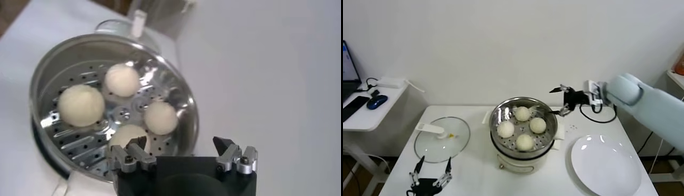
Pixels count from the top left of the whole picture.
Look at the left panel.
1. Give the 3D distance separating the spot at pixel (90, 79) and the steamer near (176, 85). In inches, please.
7.4
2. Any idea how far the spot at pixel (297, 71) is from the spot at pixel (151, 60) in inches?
13.0
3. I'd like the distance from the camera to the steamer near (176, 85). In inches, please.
16.6
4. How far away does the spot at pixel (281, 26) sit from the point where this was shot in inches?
17.3
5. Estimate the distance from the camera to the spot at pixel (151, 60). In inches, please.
16.8
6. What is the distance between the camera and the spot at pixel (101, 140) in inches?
12.4
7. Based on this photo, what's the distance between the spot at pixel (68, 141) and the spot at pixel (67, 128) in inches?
0.9
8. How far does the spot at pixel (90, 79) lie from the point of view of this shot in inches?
14.6
